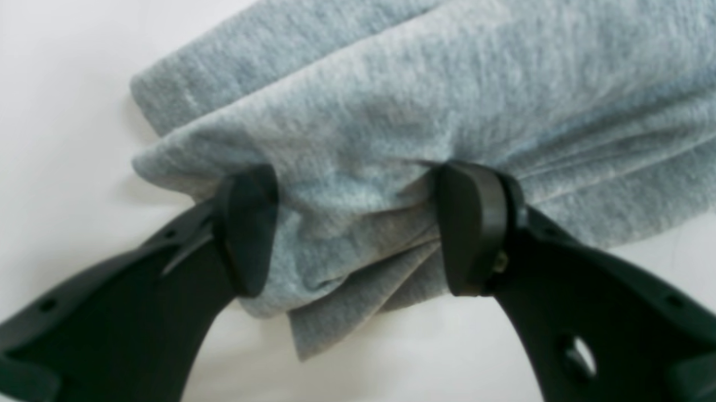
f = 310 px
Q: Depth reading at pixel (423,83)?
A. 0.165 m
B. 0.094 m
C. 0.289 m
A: B
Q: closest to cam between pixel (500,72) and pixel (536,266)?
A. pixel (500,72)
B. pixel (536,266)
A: B
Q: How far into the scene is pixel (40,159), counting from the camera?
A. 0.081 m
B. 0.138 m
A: B
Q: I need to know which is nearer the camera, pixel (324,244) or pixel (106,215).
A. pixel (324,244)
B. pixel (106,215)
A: A
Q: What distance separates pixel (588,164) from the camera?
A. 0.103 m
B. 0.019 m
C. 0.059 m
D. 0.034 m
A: A
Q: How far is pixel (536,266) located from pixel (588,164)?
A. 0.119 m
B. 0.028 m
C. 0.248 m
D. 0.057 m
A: D
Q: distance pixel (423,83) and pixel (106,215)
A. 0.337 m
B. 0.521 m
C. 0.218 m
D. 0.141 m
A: D
